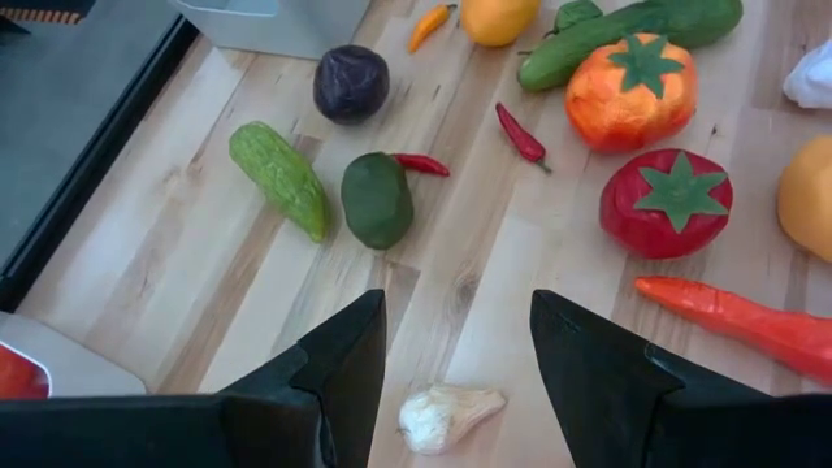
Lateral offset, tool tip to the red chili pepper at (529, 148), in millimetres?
Right: 72 millimetres
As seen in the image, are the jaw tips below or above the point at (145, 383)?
Above
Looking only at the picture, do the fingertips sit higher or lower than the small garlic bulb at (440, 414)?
Higher
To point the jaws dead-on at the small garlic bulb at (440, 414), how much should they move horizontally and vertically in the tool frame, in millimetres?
Right: 1 millimetre, down: 121 millimetres
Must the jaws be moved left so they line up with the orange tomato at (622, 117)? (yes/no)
No
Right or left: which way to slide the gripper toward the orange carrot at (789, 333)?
Right
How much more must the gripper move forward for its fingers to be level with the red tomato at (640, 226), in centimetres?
13.1 centimetres
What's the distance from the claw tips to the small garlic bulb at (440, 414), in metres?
0.154 metres
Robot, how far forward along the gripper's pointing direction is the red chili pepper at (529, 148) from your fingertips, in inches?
8.9 inches
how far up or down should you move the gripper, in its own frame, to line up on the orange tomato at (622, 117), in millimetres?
Up: 37 millimetres
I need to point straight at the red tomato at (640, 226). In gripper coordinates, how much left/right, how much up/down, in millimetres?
Right: 115 millimetres and down: 20 millimetres
